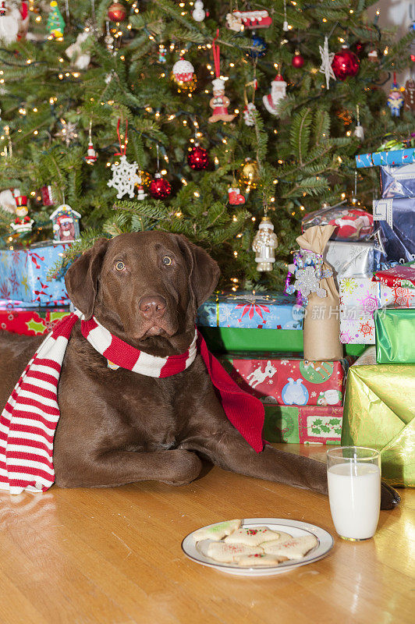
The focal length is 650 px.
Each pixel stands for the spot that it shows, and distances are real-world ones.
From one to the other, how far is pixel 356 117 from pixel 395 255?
1.57 m

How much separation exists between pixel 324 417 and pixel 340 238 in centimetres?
85

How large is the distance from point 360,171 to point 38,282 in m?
2.11

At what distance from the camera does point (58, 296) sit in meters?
3.56

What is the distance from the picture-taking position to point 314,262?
9.45ft

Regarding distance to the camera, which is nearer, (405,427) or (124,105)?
(405,427)

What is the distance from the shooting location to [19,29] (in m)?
3.87

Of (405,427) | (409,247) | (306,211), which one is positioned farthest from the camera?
(306,211)

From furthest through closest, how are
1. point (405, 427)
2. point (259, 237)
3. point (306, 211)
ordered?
point (306, 211) → point (259, 237) → point (405, 427)

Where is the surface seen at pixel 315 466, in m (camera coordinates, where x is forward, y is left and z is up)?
(2.34, -0.39, -0.55)

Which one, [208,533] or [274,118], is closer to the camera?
[208,533]

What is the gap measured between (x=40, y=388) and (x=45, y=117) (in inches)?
82.3

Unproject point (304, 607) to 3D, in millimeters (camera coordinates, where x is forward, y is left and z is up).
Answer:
(1503, -224, -682)

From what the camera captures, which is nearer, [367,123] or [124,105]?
[124,105]

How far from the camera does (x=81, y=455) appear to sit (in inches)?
94.1

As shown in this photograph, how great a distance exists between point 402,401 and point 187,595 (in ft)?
3.53

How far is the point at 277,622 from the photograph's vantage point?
1447 mm

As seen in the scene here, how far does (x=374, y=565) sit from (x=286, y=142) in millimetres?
2941

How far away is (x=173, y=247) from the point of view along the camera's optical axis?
8.38ft

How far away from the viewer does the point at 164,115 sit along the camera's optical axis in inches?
146

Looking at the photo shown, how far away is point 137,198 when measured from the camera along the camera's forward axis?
11.6ft

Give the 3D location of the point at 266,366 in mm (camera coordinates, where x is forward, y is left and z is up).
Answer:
(2957, -267, -250)

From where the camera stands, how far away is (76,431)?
2438 mm
